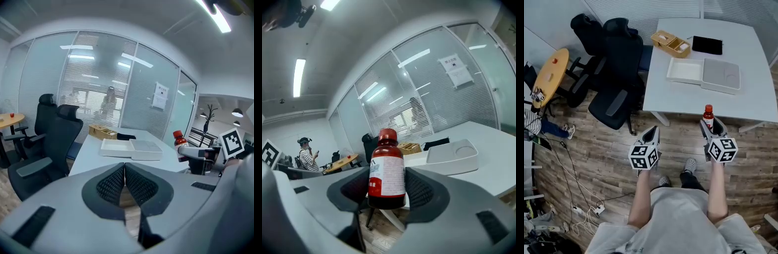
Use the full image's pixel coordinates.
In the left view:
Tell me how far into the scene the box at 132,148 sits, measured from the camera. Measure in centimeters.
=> ~55.2 cm
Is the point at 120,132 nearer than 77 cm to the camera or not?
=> Nope
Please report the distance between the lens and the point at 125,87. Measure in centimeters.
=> ~111.2 cm
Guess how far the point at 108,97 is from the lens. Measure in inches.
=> ~43.0 in
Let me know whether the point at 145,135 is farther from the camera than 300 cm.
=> Nope
